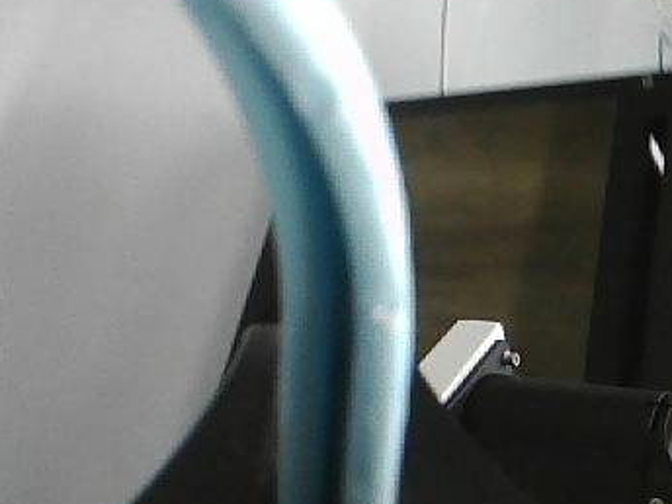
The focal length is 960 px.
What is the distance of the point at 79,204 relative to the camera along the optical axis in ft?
4.236

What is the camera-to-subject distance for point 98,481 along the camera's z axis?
1.316 m

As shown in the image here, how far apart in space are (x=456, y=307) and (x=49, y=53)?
67.6cm

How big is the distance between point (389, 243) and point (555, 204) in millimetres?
1377

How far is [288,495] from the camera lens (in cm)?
8.2

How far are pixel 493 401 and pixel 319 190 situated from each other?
443 millimetres

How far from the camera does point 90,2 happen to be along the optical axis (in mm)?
1309

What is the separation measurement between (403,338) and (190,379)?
1409mm

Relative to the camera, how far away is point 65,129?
1.273m

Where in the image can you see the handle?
(303, 112)

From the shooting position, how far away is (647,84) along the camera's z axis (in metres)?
1.476

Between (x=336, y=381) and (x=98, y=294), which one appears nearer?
(x=336, y=381)

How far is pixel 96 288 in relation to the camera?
4.318 ft

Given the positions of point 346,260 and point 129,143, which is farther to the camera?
point 129,143

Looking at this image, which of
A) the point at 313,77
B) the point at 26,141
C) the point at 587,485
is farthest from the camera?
the point at 26,141

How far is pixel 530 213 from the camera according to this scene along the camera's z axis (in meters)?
1.434

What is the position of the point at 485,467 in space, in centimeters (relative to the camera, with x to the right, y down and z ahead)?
(1.3, 1.9, 8.7)

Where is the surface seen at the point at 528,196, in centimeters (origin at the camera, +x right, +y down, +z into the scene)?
(28.9, -8.4, 145.1)
